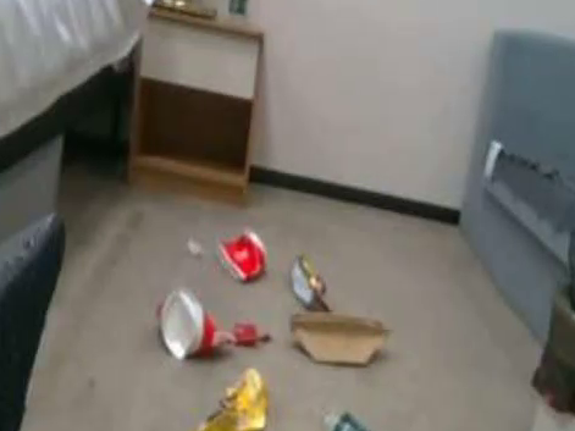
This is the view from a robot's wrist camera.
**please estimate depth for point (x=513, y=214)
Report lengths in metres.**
1.73

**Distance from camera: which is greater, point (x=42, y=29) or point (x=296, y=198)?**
point (x=296, y=198)

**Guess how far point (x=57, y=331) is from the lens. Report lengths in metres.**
1.05

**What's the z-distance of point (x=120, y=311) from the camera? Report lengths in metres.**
1.17

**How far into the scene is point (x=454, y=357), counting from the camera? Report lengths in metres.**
1.35

